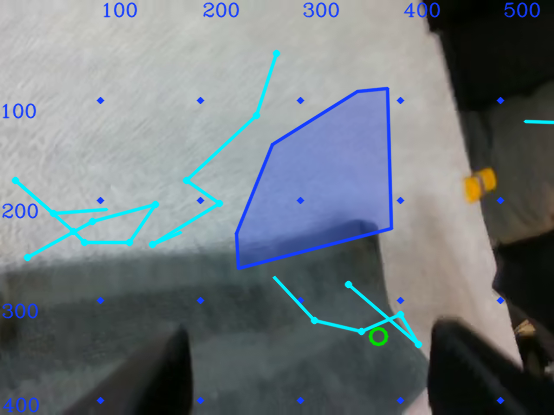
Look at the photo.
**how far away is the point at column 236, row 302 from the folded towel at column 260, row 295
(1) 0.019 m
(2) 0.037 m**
(1)

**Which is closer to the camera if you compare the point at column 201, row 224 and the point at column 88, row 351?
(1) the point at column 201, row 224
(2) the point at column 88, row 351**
(2)

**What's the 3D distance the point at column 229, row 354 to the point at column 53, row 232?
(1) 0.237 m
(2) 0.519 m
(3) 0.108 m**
(3)

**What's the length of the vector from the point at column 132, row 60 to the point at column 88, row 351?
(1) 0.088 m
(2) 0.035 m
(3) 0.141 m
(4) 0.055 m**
(3)

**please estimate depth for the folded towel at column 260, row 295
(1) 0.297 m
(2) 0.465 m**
(1)

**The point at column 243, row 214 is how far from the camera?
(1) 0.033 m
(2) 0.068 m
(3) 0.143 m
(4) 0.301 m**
(4)

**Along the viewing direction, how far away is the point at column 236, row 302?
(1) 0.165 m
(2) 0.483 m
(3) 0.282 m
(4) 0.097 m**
(3)

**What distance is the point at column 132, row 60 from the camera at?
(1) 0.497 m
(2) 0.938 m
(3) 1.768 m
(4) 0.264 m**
(4)

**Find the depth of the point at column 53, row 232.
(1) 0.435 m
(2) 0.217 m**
(2)

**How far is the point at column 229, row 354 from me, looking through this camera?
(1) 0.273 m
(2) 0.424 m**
(1)

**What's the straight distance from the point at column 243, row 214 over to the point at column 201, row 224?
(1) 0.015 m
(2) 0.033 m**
(2)

